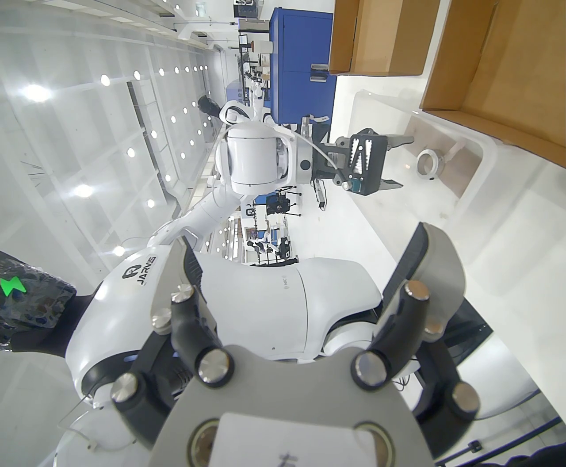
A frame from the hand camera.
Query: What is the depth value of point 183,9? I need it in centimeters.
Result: ~527.1 centimeters.
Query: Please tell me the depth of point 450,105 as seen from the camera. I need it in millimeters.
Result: ~287 millimeters.
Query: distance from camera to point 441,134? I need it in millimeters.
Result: ~335 millimeters.
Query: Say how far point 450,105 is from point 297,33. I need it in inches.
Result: ~49.1 inches.
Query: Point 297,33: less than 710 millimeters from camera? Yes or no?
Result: No.
